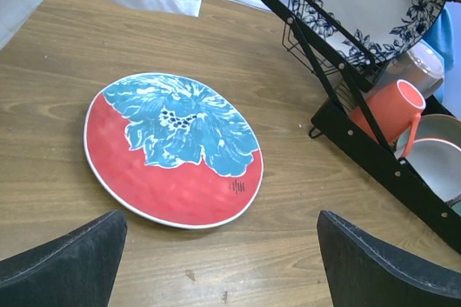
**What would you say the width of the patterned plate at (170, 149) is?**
Approx. 21.1 centimetres

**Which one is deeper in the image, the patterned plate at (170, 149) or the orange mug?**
The orange mug

